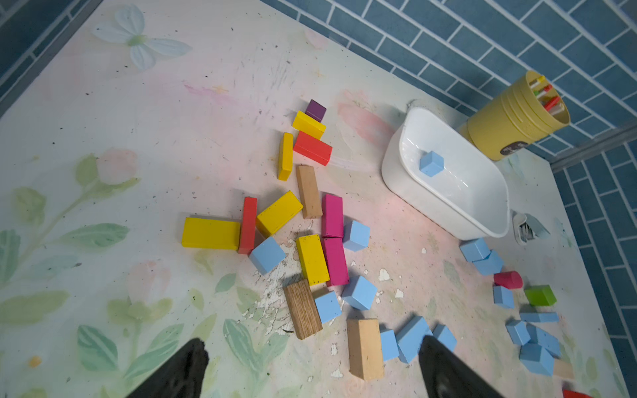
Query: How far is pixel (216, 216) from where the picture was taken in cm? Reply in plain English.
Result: 27.5 centimetres.
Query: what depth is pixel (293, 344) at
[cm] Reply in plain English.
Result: Pixel (293, 344) sits about 25.8 centimetres away.
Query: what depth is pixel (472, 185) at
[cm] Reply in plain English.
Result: It's 46.9 centimetres away.
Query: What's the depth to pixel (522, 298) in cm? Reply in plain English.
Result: It's roughly 44.1 centimetres from the lens.
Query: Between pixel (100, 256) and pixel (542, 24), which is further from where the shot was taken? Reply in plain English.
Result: Pixel (542, 24) is more distant.
